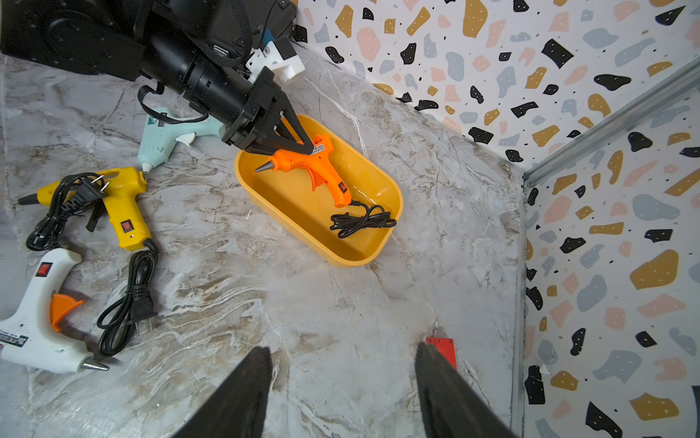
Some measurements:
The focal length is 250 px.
Knock the mint gun at 163,139 into the orange glue gun at 314,166: which way does the orange glue gun at 314,166 go on camera, left or right?
a) left
b) right
=> b)
From the camera's view, can you rule out the mint gun at 163,139 being to the left of the orange glue gun at 314,166?
a) yes
b) no
=> b)
